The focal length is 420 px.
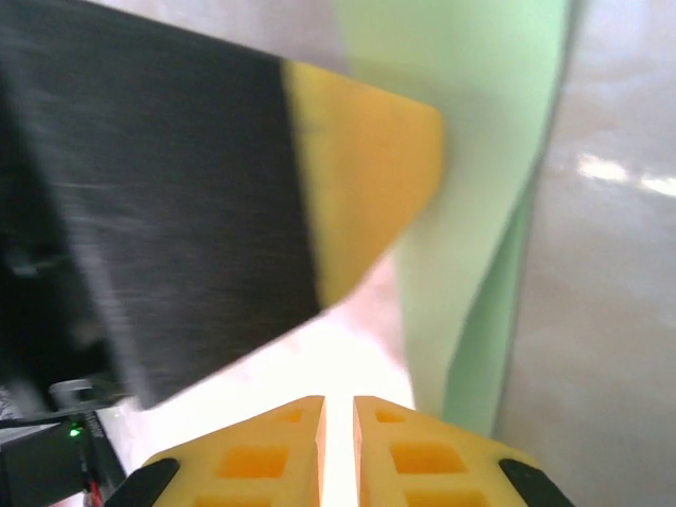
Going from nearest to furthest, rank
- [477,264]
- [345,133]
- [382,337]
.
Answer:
[345,133], [477,264], [382,337]

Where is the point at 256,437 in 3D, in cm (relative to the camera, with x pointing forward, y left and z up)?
(7.0, 1.4, -3.1)

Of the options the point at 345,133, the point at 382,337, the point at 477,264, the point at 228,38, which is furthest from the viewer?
the point at 228,38

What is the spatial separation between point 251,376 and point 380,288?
80 millimetres

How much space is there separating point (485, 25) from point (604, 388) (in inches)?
2.82

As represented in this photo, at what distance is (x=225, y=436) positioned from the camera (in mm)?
71

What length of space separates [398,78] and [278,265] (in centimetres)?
6.1

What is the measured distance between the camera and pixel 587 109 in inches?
2.76

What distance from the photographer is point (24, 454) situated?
0.341 metres

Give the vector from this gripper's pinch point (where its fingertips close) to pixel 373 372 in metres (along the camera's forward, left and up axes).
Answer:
(0.022, -0.009, 0.004)

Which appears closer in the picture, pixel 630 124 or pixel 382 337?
pixel 630 124

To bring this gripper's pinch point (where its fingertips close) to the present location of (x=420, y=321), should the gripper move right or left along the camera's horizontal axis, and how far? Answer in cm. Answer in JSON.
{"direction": "right", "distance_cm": 1.9}

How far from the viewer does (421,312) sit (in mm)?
100

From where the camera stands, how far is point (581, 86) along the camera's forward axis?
0.070 m

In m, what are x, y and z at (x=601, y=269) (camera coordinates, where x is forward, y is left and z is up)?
(0.071, -0.045, -0.002)

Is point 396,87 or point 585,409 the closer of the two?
point 585,409

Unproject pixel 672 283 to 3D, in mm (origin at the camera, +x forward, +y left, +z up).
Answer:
(64, -52, -4)

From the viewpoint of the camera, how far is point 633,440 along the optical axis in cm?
7.1

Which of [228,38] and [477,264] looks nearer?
[477,264]

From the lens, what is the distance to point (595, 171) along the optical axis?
7.0 centimetres

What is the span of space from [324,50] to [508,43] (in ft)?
0.173

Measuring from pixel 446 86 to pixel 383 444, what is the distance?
0.237 ft

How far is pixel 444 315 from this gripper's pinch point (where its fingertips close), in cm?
3.2

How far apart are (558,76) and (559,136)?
10mm

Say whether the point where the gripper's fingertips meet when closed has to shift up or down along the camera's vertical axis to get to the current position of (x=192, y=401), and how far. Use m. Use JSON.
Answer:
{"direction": "down", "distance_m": 0.037}

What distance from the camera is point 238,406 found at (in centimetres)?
17.4

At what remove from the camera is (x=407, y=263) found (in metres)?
0.101
